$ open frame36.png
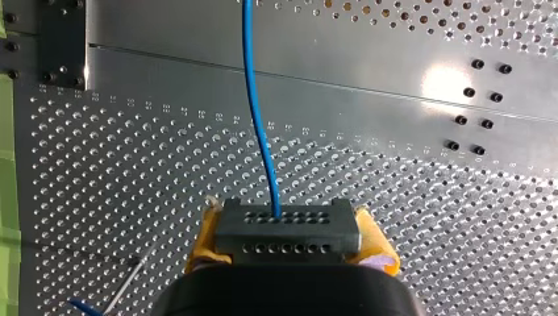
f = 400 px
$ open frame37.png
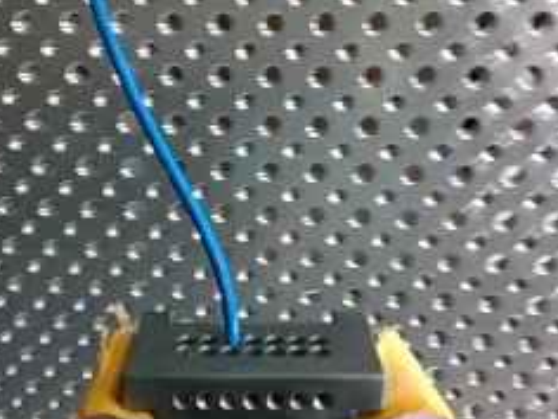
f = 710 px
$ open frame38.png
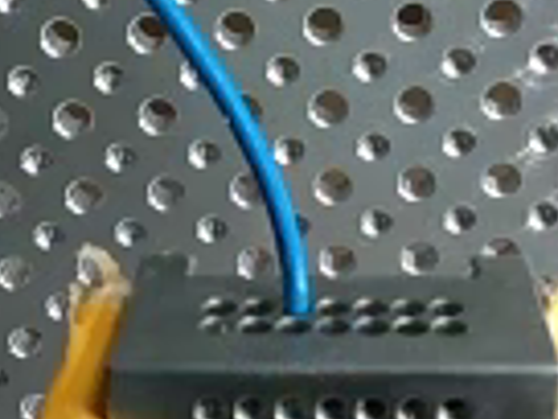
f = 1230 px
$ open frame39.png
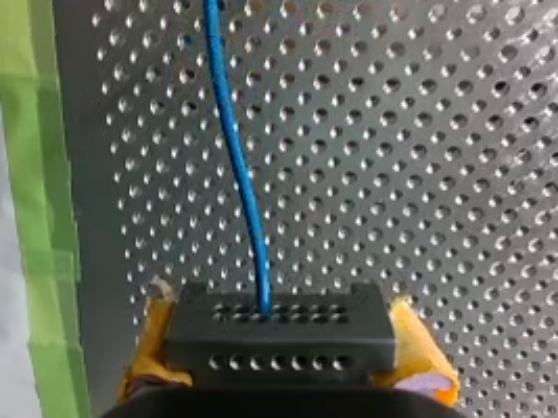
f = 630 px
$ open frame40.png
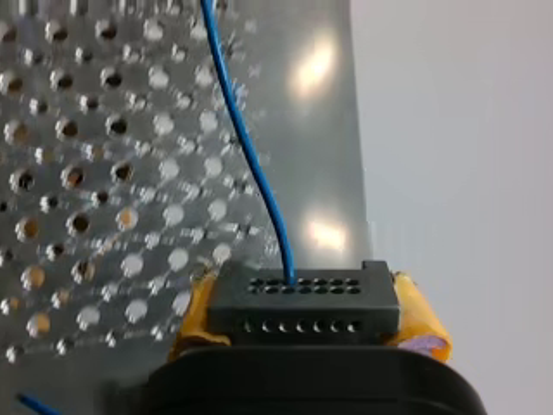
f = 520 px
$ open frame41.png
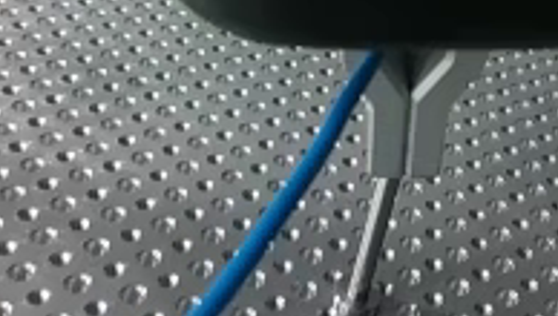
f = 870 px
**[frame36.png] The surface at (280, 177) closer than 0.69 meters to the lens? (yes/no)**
Yes.

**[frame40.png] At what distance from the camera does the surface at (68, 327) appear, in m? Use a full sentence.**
Relative to the camera, the surface at (68, 327) sits at a depth of 0.225 meters.

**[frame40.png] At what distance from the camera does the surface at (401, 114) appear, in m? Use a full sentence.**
The camera is separated from the surface at (401, 114) by 0.267 meters.

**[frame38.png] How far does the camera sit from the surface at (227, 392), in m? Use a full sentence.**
Seen from the camera, the surface at (227, 392) lies at a depth of 0.111 meters.

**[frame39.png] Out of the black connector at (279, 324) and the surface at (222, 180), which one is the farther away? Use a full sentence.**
Of the pair the black connector at (279, 324) and the surface at (222, 180), the one farther out is the surface at (222, 180).

